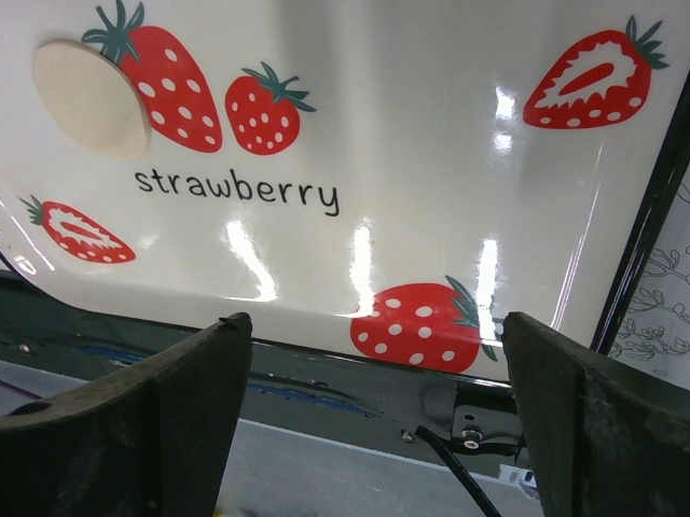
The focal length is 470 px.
> Tell me the distance from the viewpoint to the surface at (x=436, y=318).
[A] 24 cm
[B] 14 cm
[C] 8 cm
A
> Tell me the distance from the viewpoint to the surface at (x=543, y=396).
[A] 23 cm
[B] 5 cm
[C] 11 cm
C
> Tell me the distance from the viewpoint to the surface at (x=581, y=61).
[A] 6 cm
[B] 14 cm
[C] 9 cm
[D] 4 cm
B
